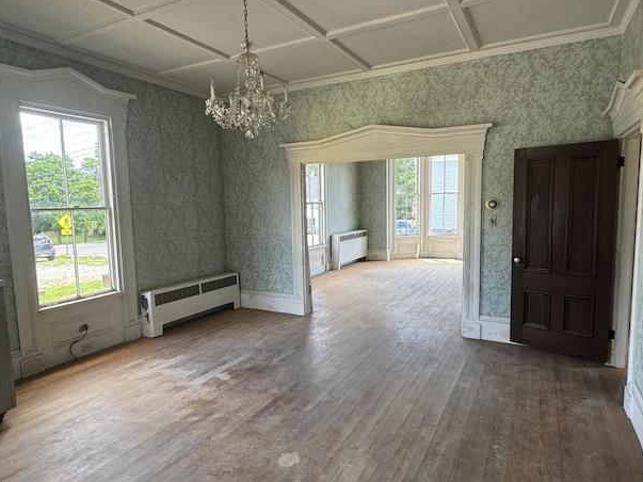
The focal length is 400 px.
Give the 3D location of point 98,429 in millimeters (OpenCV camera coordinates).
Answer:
(-1539, 1301, 2801)

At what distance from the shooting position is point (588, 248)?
11.9 feet

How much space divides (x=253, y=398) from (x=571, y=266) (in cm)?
309

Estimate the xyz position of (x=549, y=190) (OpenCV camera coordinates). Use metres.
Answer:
(2.16, -0.48, 3.80)

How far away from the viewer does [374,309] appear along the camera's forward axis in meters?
5.79

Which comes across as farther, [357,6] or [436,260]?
[436,260]

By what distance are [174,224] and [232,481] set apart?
11.6ft

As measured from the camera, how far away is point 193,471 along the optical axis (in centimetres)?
234

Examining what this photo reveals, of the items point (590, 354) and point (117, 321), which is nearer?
point (590, 354)

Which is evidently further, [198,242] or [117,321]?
[198,242]

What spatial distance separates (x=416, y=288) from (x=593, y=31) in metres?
4.52

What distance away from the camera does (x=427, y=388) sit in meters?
3.31

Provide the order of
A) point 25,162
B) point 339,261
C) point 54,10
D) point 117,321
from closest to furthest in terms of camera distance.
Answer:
point 54,10
point 25,162
point 117,321
point 339,261

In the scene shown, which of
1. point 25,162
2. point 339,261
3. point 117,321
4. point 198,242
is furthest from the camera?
point 339,261

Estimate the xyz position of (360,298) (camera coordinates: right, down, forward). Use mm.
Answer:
(641, 927, 6544)

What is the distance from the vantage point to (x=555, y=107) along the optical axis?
384 centimetres

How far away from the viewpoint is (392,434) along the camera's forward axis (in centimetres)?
267

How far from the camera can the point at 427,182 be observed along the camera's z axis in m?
11.0

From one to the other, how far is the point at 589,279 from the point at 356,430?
256 cm

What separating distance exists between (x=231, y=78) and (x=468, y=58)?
267 cm

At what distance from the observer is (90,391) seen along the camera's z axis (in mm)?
3371

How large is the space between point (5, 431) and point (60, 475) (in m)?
0.82

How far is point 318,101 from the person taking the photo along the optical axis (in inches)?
200
